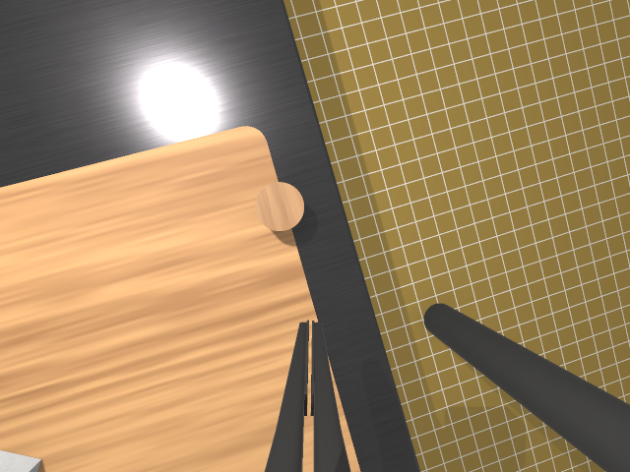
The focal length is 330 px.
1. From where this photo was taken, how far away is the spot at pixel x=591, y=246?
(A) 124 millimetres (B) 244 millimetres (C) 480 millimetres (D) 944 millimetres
(D)
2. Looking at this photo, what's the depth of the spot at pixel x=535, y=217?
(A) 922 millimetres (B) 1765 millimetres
(A)
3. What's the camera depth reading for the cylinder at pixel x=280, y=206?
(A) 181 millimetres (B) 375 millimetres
(A)
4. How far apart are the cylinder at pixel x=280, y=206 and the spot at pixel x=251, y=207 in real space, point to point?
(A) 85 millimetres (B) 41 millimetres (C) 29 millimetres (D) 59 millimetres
(C)
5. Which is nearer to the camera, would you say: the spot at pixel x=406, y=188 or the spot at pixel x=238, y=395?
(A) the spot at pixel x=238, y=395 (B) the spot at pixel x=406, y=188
(A)
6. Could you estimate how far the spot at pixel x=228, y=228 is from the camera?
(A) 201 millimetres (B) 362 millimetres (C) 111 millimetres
(A)
